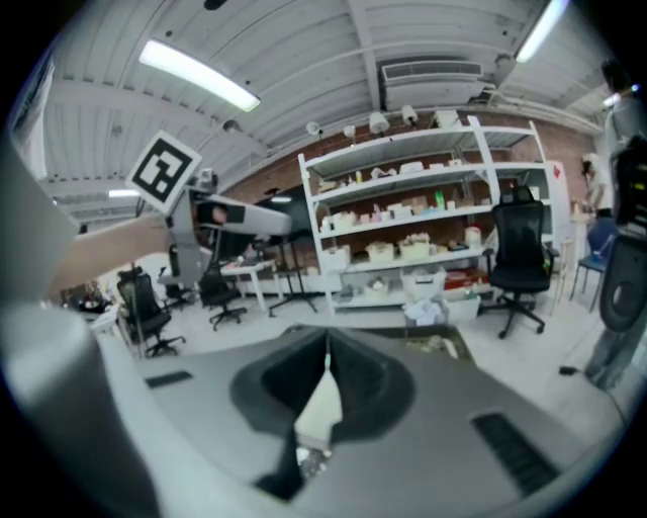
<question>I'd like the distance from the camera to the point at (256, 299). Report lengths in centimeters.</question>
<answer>About 277 centimetres</answer>
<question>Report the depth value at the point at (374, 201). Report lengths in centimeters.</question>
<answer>About 194 centimetres</answer>
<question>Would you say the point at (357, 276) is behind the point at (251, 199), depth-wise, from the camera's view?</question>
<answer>Nope</answer>
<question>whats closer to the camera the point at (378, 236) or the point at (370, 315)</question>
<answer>The point at (370, 315)</answer>
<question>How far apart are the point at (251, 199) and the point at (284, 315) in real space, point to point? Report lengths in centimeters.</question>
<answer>About 226 centimetres</answer>
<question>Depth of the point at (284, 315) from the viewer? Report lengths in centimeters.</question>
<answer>About 202 centimetres</answer>
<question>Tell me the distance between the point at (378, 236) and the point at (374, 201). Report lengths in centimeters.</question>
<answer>About 47 centimetres</answer>
